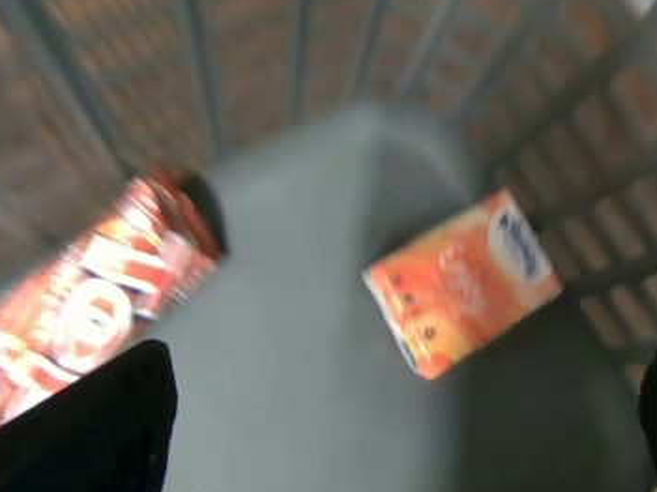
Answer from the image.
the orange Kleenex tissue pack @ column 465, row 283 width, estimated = 52 millimetres
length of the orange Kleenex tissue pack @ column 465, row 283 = 74 millimetres
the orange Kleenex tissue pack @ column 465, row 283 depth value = 252 millimetres
